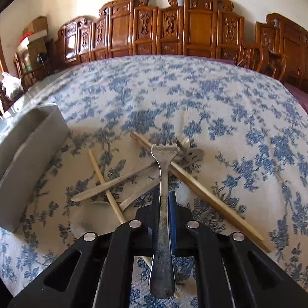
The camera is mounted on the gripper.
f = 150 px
What's the camera depth reading for the metal spoon at pixel 95,216? Measure in centimetres. Roughly is fine. Digits only.

13

Which is nearer to the camera, would you say: the spot at 221,60 or the metal fork at pixel 163,180?

metal fork at pixel 163,180

From this vantage point, how far off is the spot at 286,175? Measure in centimetres. Roughly is fine. Digits only.

13

